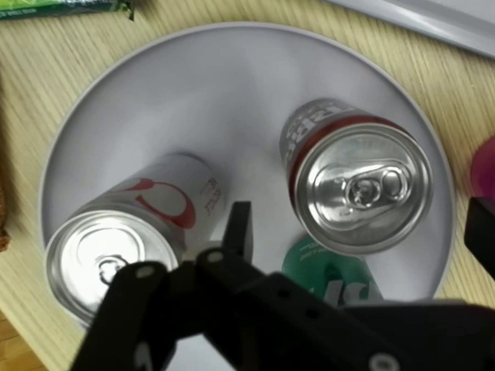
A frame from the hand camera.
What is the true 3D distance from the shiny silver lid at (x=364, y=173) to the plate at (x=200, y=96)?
127 mm
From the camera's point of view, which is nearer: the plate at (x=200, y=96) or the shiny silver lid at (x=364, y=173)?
The shiny silver lid
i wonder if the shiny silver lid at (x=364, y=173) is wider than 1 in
Yes
